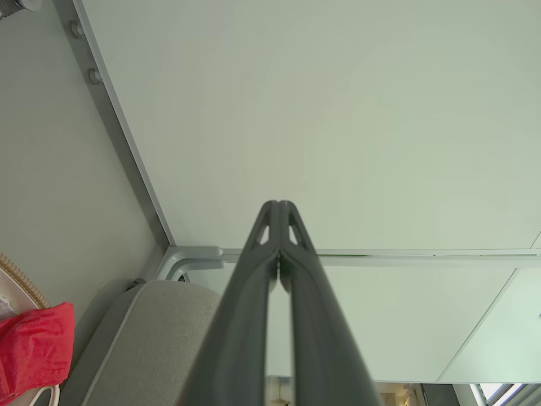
The depth of point (533, 154) is 0.62 m.
The depth of point (408, 225) is 0.80 m.
The depth of point (393, 351) is 1.21 m.
The depth of point (444, 44) is 0.51 m.
The depth of point (95, 175) is 0.67 m.
The depth of point (116, 363) is 0.56 m.
A straight line from point (533, 154) to point (444, 44) would be 0.37 m long.
